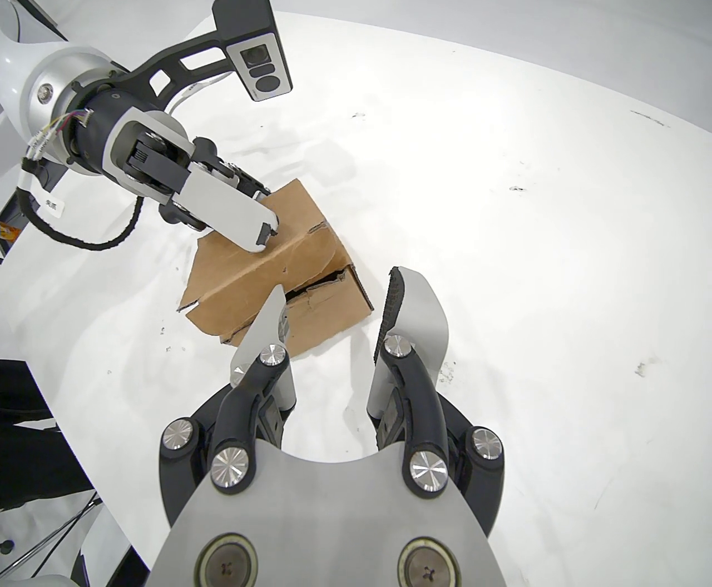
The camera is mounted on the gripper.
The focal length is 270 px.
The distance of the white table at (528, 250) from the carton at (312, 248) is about 17.9 cm.
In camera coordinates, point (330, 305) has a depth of 17.1 cm.
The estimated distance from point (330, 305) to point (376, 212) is 11.5 cm.
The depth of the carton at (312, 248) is 13.2 cm.
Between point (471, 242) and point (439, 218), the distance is 3.4 cm.
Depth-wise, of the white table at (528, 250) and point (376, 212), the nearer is the white table at (528, 250).
